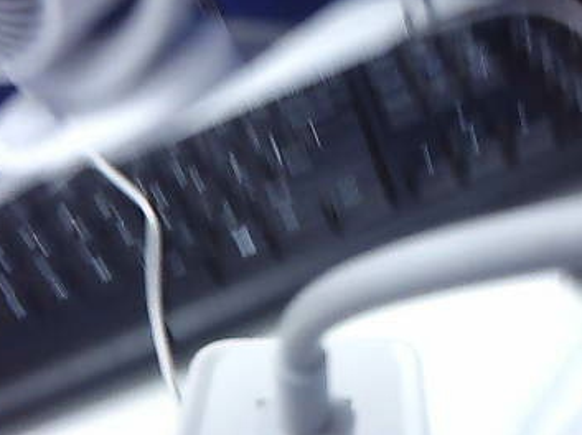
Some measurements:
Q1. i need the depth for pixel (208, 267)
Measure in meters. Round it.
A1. approximately 0.29 m

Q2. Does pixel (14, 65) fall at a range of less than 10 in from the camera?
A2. no

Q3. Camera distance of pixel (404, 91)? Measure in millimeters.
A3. approximately 324 mm

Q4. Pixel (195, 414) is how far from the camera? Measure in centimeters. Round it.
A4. approximately 9 cm

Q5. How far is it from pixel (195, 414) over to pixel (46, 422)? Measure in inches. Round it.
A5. approximately 9 in

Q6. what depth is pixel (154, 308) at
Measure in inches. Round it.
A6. approximately 11 in

